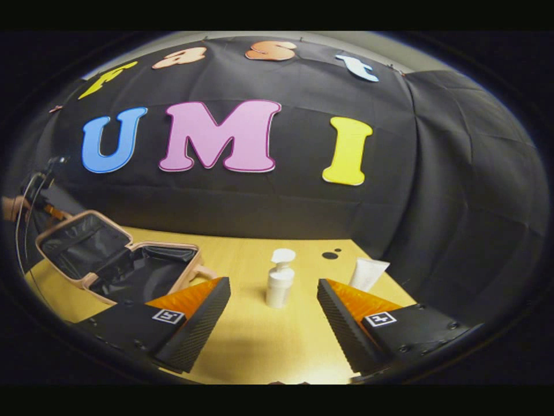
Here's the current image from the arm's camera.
> Estimate depth: the wooden table at 249,341.
8.2 inches.
> What depth would a depth sensor at the camera report for the white pump bottle at 280,286?
10.9 inches.
> Which is nearer in depth, the white tube at 369,273 or the point at 249,128?
The white tube at 369,273.
> Could you estimate how far the point at 364,115 is from the camera?
18.9 inches.
> How far does the camera sit from the point at 180,127?
16.6 inches.
> Please report the distance between the lens and the point at 246,181.
20.8 inches.
> Q: distance between the point at 246,181 and the white tube at 369,273?
17.2 inches.
> Under 23 inches from the camera, the point at 268,112? Yes or no?
Yes.
